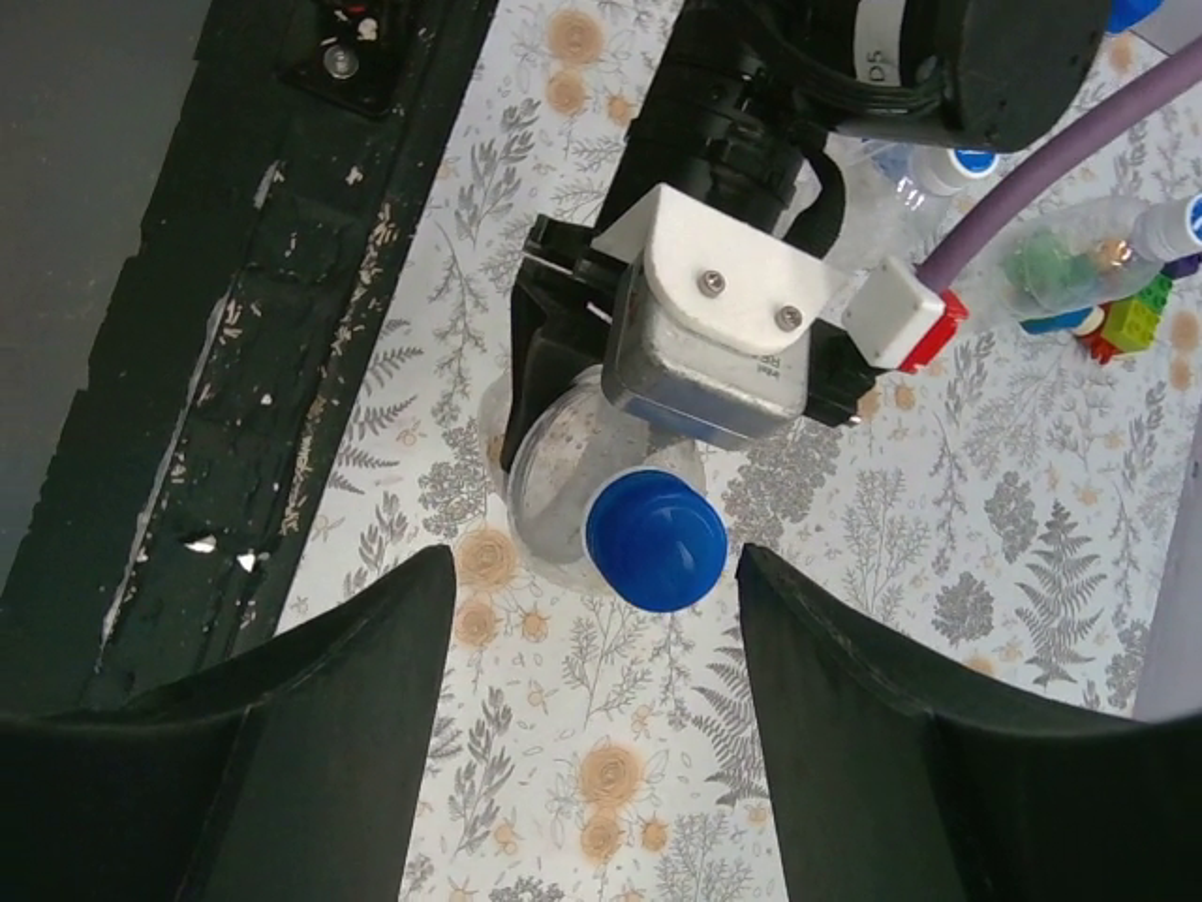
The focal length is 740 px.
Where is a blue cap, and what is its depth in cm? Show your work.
Pixel: (652, 534)
Edge pixels: (604, 488), (707, 590)
Size in the image = sqrt((707 - 604)^2 + (590 - 488)^2) = 145 px
Real size ≈ 3.3 cm
Distance from the camera = focal length * real size / size in the image = 740 * 3.3 / 145 = 16.8 cm
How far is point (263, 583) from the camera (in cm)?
44.2
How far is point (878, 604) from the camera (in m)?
0.567
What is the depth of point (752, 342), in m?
0.159
